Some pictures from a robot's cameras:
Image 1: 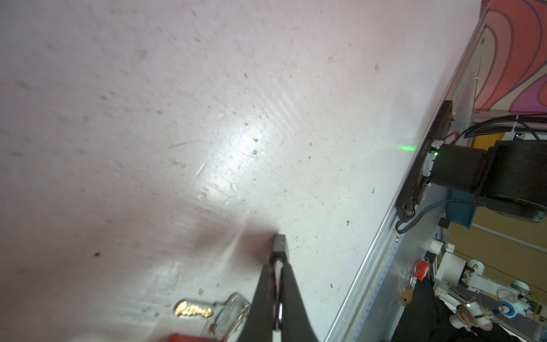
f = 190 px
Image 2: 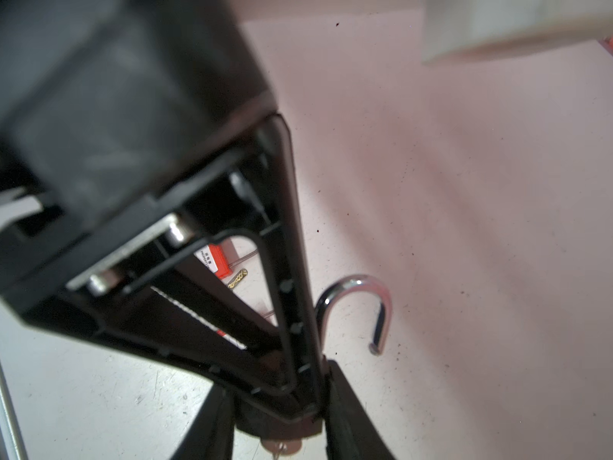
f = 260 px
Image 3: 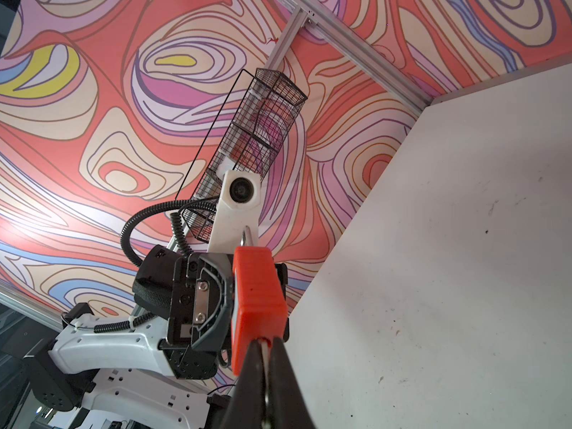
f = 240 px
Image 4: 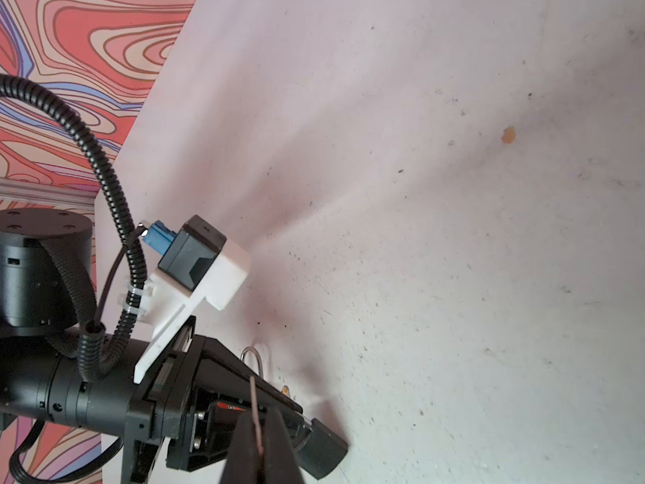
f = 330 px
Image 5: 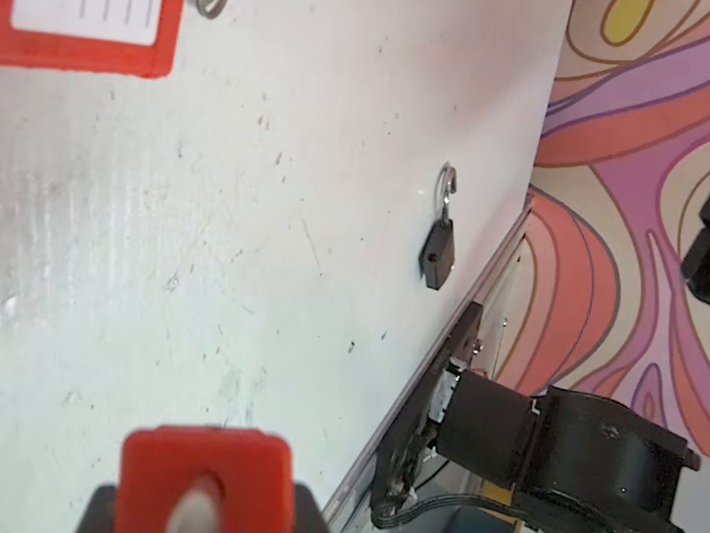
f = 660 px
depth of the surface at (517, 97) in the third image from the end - 0.405 m
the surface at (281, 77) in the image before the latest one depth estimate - 0.304 m
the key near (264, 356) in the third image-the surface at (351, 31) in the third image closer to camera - the key near (264, 356) in the third image
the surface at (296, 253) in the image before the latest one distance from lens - 0.279 m
